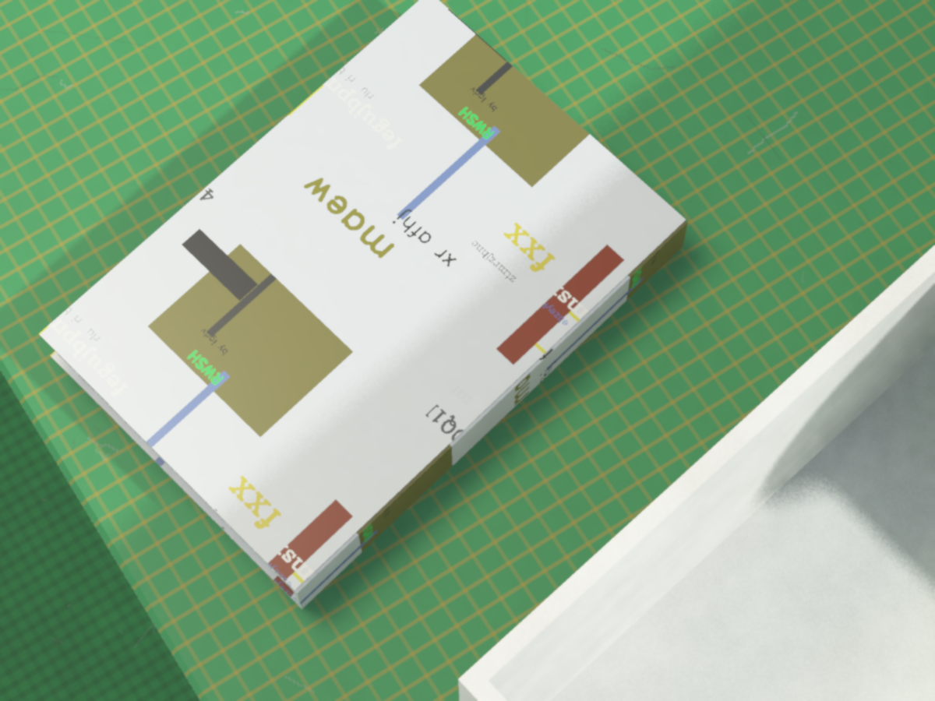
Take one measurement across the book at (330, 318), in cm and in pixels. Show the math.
Real size ≈ 17.9 cm
Edge pixels: (167, 474), (555, 104)
Size in pixels = sqrt((555 - 167)^2 + (474 - 104)^2) = 536 px
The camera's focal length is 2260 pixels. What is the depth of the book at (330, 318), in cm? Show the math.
Depth = focal length * real size / size in pixels = 2260 * 17.9 / 536 = 75.5 cm
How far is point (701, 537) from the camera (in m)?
0.690
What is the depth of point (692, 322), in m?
0.760
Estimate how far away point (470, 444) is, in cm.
74.1
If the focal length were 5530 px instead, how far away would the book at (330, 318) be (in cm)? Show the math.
Depth = focal length * real size / size in pixels = 5530 * 17.9 / 536 = 184.7 cm
